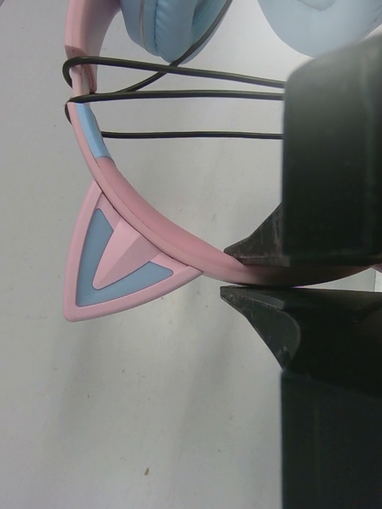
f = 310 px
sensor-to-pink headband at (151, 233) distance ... 0.117 m
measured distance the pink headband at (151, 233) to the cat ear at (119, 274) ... 0.020 m
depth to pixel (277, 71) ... 0.485 m
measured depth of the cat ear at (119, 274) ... 0.120 m
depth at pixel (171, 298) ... 0.384 m
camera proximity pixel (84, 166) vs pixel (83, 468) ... Pixel (83, 468)
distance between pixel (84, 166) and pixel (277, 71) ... 0.333 m
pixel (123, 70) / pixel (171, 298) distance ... 0.387 m
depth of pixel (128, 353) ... 0.367 m
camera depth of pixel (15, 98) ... 0.503 m
